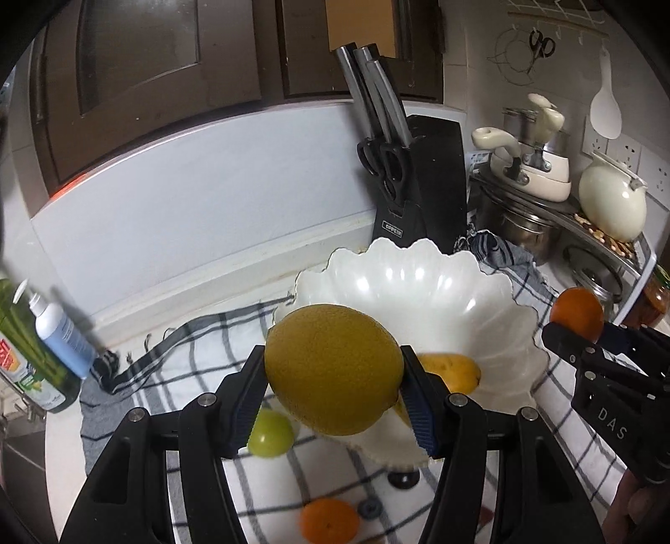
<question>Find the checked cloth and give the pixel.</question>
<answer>x=189, y=356</answer>
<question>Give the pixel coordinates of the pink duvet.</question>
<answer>I can't find the pink duvet in this picture.</answer>
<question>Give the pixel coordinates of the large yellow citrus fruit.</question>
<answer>x=335, y=368</answer>
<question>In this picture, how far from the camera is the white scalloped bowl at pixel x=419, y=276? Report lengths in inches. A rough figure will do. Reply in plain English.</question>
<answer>Roughly 13in from the viewpoint.</answer>
